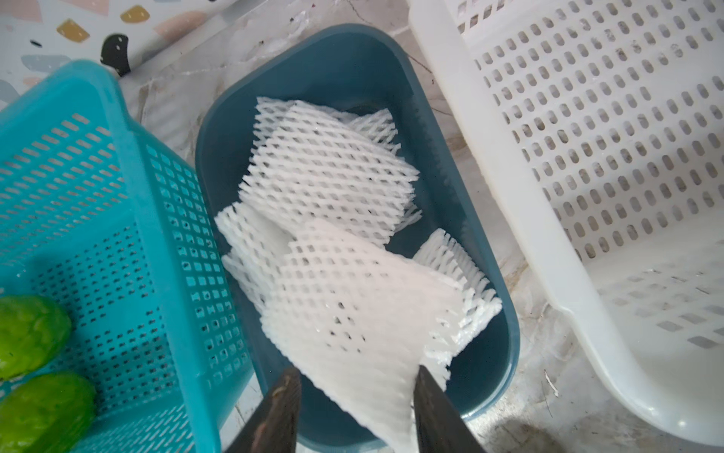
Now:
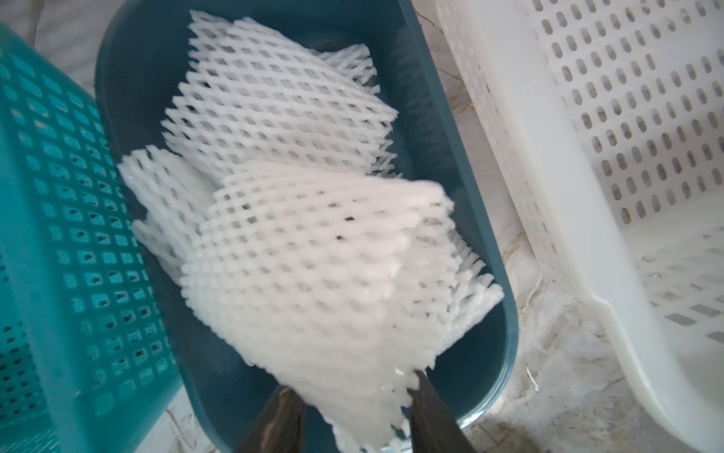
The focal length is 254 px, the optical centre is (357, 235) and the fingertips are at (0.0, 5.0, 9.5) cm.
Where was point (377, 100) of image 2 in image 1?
[404, 163]
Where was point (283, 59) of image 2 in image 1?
[331, 136]
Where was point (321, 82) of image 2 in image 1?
[362, 153]
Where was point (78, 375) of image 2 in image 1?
[199, 360]
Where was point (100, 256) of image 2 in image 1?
[197, 280]
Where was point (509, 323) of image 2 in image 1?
[511, 329]
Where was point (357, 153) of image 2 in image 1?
[392, 205]
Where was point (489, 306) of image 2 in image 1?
[490, 316]
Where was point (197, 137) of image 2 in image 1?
[267, 196]
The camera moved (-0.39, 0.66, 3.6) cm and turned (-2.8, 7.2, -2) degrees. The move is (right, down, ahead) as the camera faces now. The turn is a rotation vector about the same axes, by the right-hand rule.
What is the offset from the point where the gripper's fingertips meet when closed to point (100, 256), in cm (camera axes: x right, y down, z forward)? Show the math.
Same point in image 1: (197, 280)
Lens distortion: small
Without the rotation = (197, 280) rotated by (2.8, -7.2, 2) degrees = (148, 264)
Shift in x = 148 - 100 = 48 px
Pixels from centre = 148 - 357 = -209 px
Depth = (focal length * move right - pixels from centre * move ahead) / shift = (254 * (-0.39) - (-209) * 3.6) / 48 = (-99.06 - (-752.4)) / 48 = 653.34 / 48 = 13.6 cm
Right of the camera = (x - centre x) * depth / focal length = (100 - 357) * 13.6 / 254 = -13.8 cm
Down from the camera = (y - centre y) * depth / focal length = (256 - 235) * 13.6 / 254 = 1.1 cm
From the fingertips = (right, down, depth) - fingertips = (-13.8, 1.1, 13.6) - (0.0, 5.0, 9.5) = (-13.8, -3.9, 4.1) cm
Is that point where the fingertips would close? no
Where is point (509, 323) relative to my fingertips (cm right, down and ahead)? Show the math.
Same point in image 1: (511, 329)
Lens distortion: small
Without the rotation = (511, 329) rotated by (2.8, -7.2, 2) degrees = (465, 314)
Shift in x = 465 - 509 = -44 px
Pixels from centre = 465 - 357 = 108 px
Depth = (focal length * move right - pixels from centre * move ahead) / shift = (254 * (-0.39) - 108 * 3.6) / (-44) = (-99.06 - 388.8) / (-44) = -487.86 / (-44) = 11.1 cm
Right of the camera ≈ 6.6 cm
Down from the camera ≈ 3.6 cm
From the fingertips = (right, down, depth) - fingertips = (6.6, 3.6, 11.1) - (0.0, 5.0, 9.5) = (6.6, -1.4, 1.6) cm
Is that point where the fingertips would close? no
